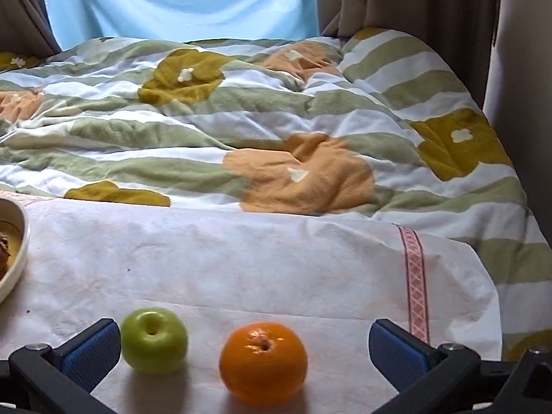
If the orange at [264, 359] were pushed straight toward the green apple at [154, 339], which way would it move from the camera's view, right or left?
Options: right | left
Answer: left
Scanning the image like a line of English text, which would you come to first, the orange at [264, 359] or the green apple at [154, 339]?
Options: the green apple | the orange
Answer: the green apple
